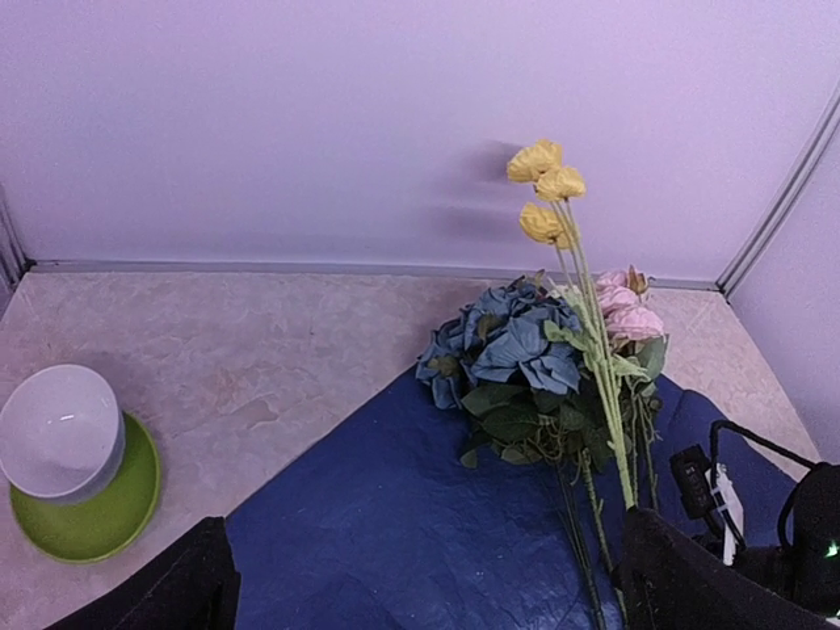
Question: The white bowl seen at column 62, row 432: still ahead of the fingertips after they advance 380 mm in the direction they face?
A: No
B: Yes
Answer: A

Question: Relative to the gripper's current aim, how far over and up or down is the green saucer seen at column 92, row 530?
A: left by 265 mm and down by 191 mm
B: right by 265 mm and down by 191 mm
C: left by 265 mm and up by 191 mm
D: right by 265 mm and up by 191 mm
Answer: A

Question: Please say if the white bowl is on the left or right of the tool.
A: right
B: left
Answer: B

